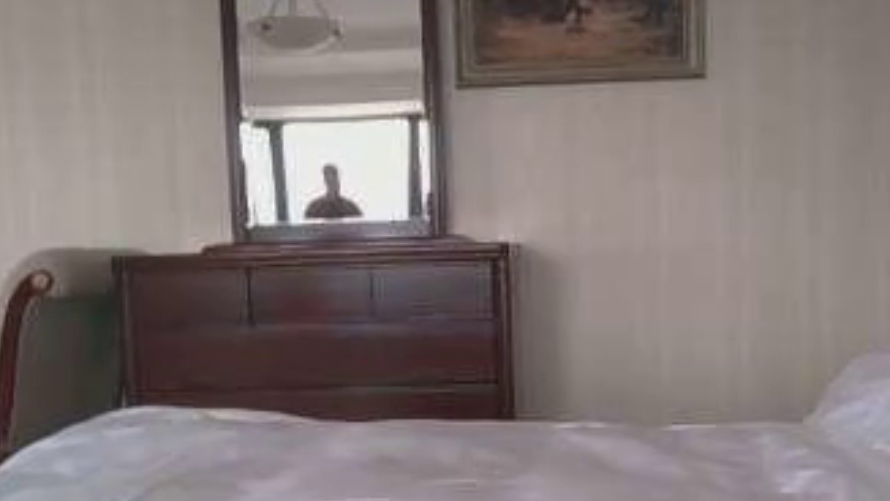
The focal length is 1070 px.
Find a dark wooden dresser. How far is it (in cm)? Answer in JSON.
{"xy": [327, 330], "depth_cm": 309.5}
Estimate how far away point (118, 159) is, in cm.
354.5
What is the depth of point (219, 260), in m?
3.083
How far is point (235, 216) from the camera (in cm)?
349.1
